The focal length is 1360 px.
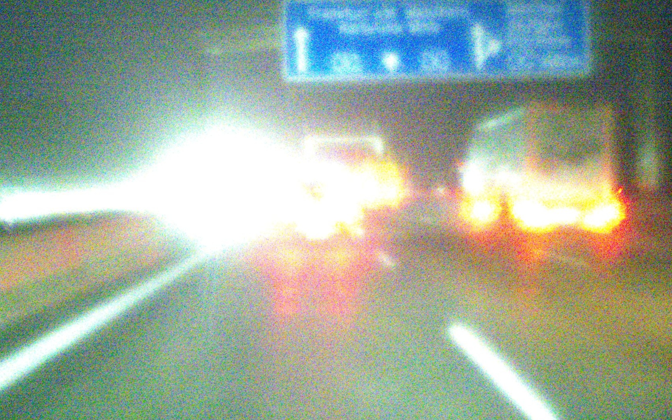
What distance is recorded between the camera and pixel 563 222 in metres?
39.1

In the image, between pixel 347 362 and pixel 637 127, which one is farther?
pixel 637 127

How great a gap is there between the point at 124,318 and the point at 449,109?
140 ft

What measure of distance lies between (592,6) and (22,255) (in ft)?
148

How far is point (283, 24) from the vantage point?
57.5 m

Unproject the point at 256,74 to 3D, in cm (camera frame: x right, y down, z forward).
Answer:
(-335, -568, 5751)

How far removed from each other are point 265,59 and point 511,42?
411 inches

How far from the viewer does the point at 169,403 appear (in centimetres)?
974

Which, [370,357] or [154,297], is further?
[154,297]

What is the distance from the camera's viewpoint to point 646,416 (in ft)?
30.6

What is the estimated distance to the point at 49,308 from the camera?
16953 mm

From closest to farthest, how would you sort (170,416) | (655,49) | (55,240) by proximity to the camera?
(170,416), (55,240), (655,49)

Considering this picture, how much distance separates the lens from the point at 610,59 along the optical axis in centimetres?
5767

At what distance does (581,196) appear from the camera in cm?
3884

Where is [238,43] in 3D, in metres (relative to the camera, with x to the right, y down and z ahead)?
(-4.17, -7.02, 57.88)

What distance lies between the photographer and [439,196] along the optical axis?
57979 millimetres

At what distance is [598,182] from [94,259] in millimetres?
21025

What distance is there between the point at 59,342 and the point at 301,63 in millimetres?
44774

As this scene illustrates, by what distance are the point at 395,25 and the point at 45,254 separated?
1621 inches

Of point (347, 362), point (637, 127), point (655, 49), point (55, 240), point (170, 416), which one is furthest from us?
point (655, 49)

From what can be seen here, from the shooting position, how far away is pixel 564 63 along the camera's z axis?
5785 centimetres

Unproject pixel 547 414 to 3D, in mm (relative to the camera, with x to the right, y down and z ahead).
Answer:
(1420, 1364, 9187)

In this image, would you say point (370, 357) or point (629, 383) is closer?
point (629, 383)
